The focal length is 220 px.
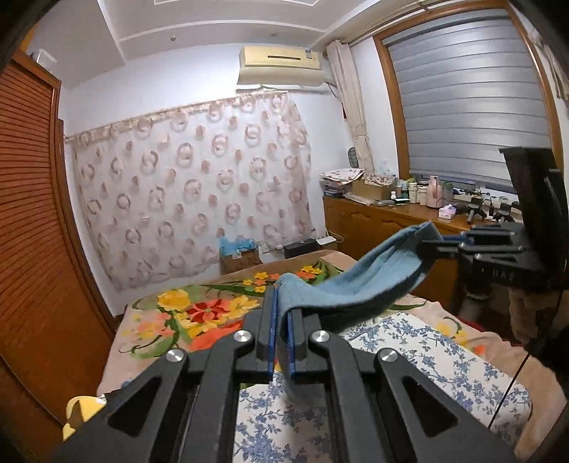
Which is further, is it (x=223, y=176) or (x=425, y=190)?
(x=223, y=176)

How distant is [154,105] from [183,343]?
188.4 cm

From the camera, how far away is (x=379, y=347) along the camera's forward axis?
0.40 metres

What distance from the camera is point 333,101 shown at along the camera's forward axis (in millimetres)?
2082

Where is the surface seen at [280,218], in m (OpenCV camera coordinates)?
(-0.028, -0.175, 2.142)

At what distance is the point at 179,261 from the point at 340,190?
1683 millimetres

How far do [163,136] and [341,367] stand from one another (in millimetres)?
2037

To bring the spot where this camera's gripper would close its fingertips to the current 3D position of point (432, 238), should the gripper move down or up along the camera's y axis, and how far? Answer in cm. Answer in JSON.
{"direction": "up", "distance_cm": 3.3}

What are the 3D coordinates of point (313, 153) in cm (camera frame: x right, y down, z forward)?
(31.9, -86.4, 215.0)

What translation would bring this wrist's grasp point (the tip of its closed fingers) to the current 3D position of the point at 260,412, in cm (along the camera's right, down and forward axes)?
(-4.0, 28.3, 17.0)

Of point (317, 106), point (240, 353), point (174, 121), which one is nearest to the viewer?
point (240, 353)

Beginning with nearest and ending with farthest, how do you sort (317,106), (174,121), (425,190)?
(425,190) → (174,121) → (317,106)

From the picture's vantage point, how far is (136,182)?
1.54 metres

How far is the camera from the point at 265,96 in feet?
5.85

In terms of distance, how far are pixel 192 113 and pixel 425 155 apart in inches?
81.11

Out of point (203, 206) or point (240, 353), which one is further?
point (203, 206)

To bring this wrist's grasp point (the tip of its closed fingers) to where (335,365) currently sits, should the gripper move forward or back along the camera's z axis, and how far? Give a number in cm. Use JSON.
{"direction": "back", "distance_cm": 6.9}

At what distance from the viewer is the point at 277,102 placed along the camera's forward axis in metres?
1.84

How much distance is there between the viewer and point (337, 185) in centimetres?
202.4

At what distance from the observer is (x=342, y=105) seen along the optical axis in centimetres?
212.7

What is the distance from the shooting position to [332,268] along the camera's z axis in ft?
4.34

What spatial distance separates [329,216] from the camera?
2.32 metres

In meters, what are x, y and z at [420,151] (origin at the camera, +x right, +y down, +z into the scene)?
(1.204, -0.741, 1.532)

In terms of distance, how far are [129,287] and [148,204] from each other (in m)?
0.84

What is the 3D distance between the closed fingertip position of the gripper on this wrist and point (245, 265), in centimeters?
177.8

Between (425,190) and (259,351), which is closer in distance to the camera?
(259,351)

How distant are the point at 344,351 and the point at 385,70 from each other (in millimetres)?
2244
